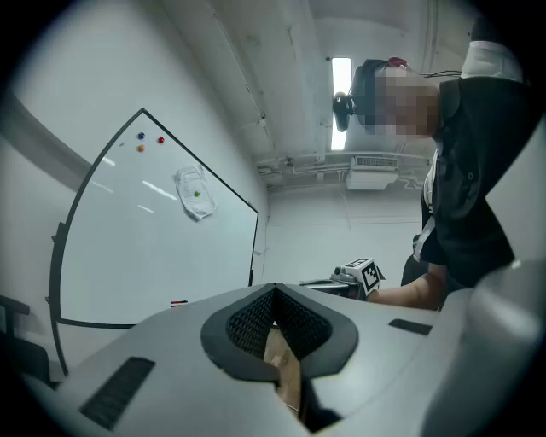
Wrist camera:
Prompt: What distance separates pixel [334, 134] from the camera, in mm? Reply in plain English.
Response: In this image, the depth of pixel [334, 134] is roughly 1455 mm.

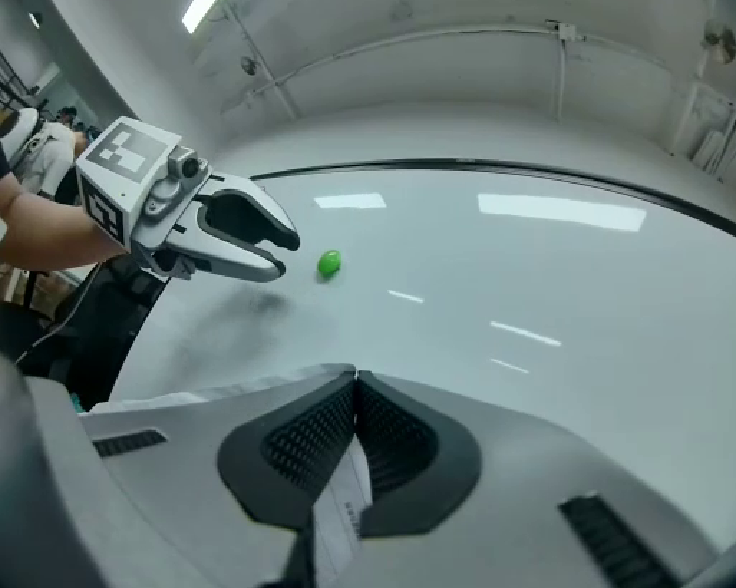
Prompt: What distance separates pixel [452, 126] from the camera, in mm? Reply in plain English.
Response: In this image, the depth of pixel [452, 126] is roughly 986 mm.

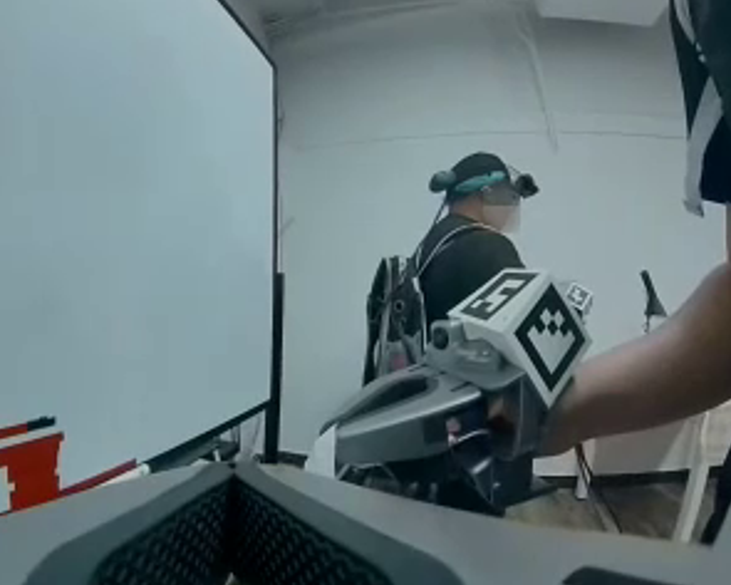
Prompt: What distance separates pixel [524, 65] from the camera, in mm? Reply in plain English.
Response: In this image, the depth of pixel [524, 65] is roughly 2357 mm.

